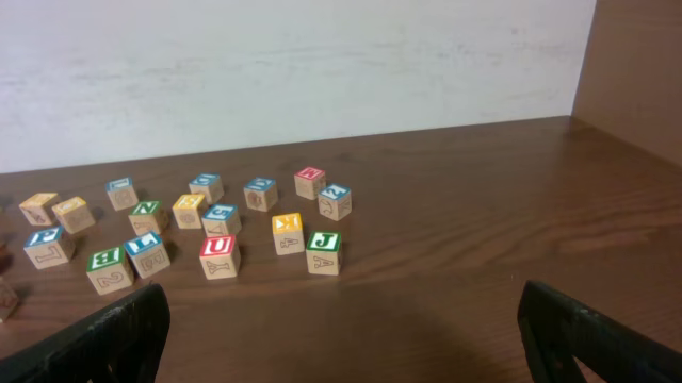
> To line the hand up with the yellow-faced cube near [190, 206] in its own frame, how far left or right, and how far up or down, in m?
0.172 metres left, then 0.112 metres down
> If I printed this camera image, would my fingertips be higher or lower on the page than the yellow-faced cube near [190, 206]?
lower
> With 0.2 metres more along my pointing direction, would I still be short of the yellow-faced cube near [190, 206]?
yes
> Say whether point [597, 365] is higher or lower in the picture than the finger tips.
lower
